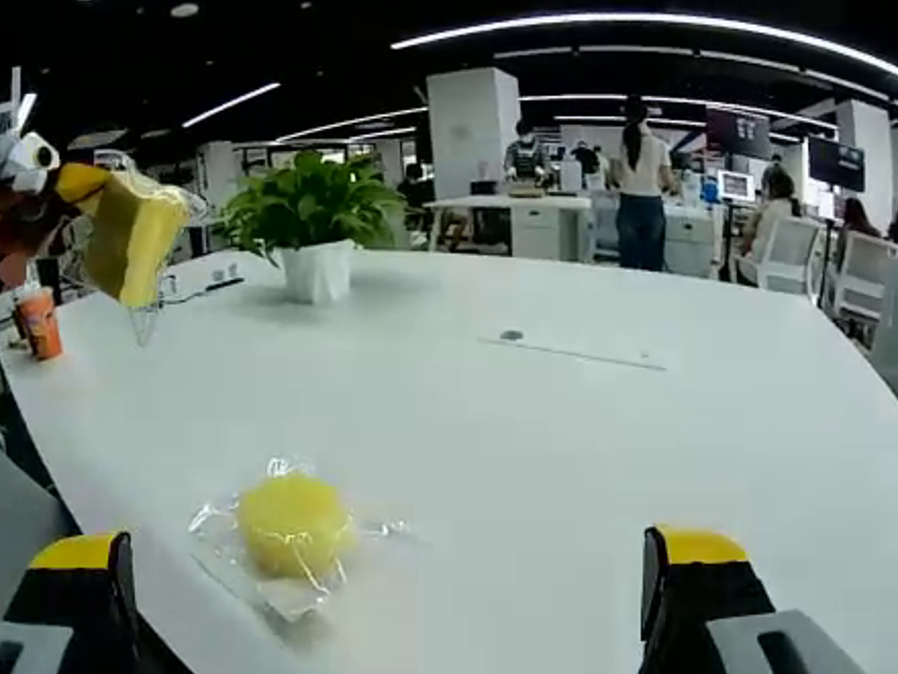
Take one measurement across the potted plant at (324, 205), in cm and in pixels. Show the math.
True span ≈ 29.5 cm
Edges: (275, 262), (367, 158)
Span in the image = √((367 − 275)² + (262 − 158)²) = 139 px
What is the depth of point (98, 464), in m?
0.408
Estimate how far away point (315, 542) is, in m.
0.266
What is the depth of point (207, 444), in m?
0.445
